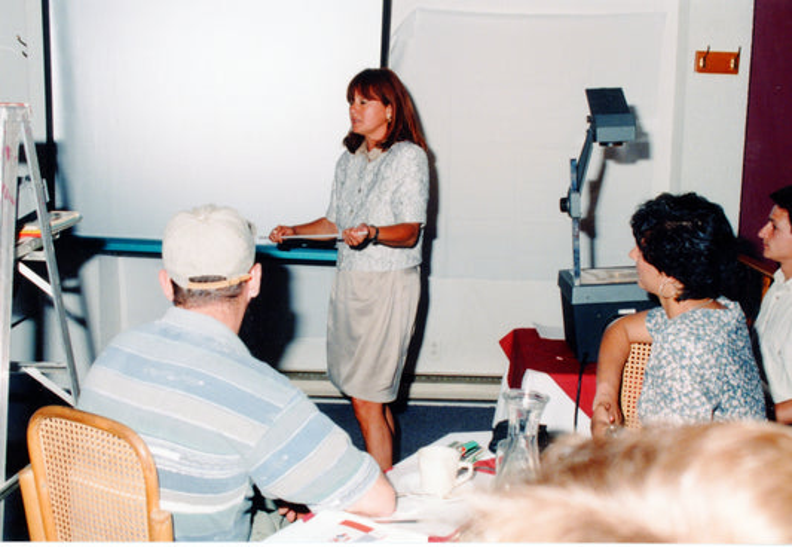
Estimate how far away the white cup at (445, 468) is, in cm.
142.6
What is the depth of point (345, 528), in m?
1.254
